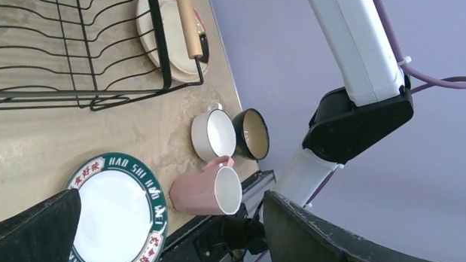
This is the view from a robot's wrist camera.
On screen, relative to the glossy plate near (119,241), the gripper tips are higher.
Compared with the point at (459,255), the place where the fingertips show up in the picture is higher.
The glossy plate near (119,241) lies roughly 37.9 centimetres from the fingertips.
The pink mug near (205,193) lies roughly 39.6 centimetres from the fingertips.
